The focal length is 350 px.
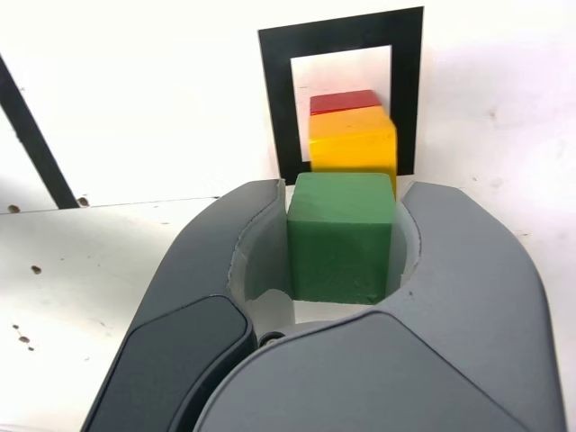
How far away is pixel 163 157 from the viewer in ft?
0.855

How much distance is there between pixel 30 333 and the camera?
38.3 centimetres

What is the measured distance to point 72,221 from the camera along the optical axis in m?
0.298

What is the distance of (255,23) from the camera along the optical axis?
210 mm

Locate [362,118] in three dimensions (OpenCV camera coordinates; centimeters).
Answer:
(3.9, -5.0, 17.8)

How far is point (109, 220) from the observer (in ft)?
0.967

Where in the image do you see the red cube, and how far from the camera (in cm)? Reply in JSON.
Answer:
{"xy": [344, 101], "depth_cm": 20.9}

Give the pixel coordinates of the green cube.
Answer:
[339, 235]

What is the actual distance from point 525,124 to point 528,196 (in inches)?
2.25

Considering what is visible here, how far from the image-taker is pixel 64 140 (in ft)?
0.849

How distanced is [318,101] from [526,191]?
17.0 centimetres

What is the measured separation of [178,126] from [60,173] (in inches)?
4.28

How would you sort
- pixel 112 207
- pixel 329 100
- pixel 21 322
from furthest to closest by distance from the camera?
pixel 21 322 > pixel 112 207 > pixel 329 100

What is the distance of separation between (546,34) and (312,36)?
5.36 inches

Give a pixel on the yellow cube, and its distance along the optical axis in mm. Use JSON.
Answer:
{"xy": [353, 142], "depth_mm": 161}

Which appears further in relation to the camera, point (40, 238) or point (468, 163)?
point (40, 238)

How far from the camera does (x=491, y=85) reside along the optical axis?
8.64 inches

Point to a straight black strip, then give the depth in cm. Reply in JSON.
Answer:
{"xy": [32, 137], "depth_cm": 25.9}

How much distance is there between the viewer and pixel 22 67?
232 millimetres

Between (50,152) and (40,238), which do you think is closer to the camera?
(50,152)

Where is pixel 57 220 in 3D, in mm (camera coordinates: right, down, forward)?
(-196, 4, 299)
